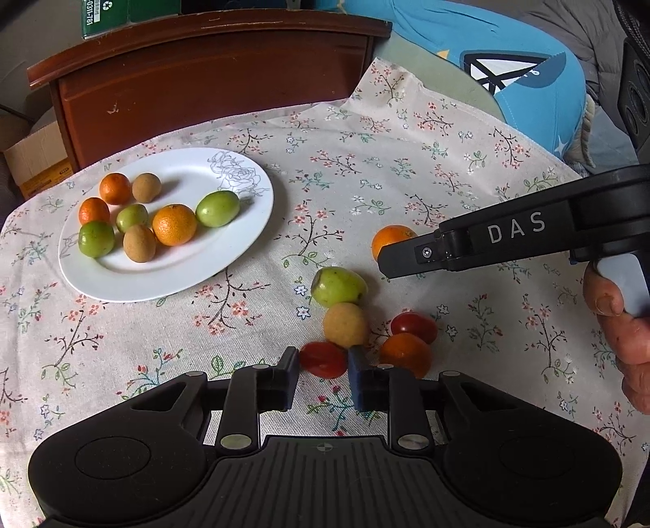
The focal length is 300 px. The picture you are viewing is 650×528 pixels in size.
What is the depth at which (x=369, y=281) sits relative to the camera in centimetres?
22.3

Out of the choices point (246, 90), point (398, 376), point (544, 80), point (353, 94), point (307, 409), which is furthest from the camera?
point (353, 94)

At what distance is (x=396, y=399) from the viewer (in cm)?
8.2

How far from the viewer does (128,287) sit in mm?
180

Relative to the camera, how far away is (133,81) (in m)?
0.24

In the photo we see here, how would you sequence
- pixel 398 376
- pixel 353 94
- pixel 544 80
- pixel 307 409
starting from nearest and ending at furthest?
pixel 398 376, pixel 307 409, pixel 544 80, pixel 353 94

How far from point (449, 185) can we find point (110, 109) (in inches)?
16.60

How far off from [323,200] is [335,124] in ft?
0.61

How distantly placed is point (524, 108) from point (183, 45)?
401mm

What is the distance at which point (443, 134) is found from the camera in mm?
366

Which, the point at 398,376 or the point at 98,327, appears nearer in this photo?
the point at 398,376

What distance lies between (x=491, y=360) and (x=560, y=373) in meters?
0.07

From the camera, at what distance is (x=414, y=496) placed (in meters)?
0.04

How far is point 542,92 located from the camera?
225 mm

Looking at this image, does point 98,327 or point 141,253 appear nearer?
point 98,327

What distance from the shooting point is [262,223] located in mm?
228

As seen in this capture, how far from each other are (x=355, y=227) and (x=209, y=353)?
15.9 centimetres

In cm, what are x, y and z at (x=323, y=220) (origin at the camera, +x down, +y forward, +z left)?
(-5.3, 26.1, 0.3)

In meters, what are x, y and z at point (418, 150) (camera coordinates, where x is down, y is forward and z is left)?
(-0.178, 0.374, -0.125)

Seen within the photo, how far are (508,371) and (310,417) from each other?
141mm

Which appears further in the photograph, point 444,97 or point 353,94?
point 353,94

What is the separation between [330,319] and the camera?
0.580 ft

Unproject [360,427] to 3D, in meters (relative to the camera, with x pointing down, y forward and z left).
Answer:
(0.080, 0.152, -0.019)
